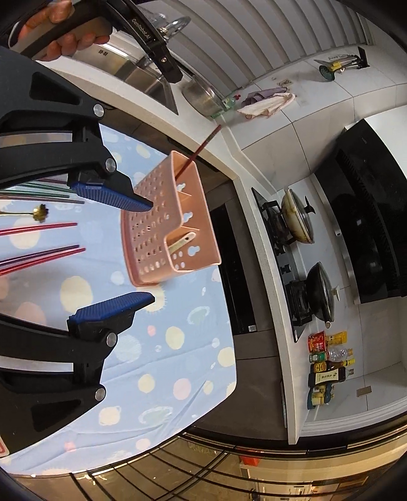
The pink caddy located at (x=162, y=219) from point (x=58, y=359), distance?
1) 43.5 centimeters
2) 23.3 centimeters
2) 23.3 centimeters
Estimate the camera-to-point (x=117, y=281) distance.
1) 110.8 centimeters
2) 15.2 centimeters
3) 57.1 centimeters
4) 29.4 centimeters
4) 29.4 centimeters
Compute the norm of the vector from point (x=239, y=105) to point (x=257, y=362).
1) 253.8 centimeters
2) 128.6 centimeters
2) 128.6 centimeters
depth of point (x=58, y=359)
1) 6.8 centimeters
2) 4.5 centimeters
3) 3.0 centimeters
2) 4.5 centimeters
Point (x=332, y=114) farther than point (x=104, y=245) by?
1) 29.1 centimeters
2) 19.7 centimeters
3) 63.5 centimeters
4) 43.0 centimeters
1) 29.1 centimeters
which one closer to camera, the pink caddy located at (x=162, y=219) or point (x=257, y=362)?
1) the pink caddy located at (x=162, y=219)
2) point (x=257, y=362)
1) the pink caddy located at (x=162, y=219)
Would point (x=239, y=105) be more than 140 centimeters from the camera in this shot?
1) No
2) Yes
1) No
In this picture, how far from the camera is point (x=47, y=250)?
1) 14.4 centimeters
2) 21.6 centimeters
2) 21.6 centimeters
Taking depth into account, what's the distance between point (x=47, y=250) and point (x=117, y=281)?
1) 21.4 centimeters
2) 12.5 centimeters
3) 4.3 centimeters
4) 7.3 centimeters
2) 12.5 centimeters
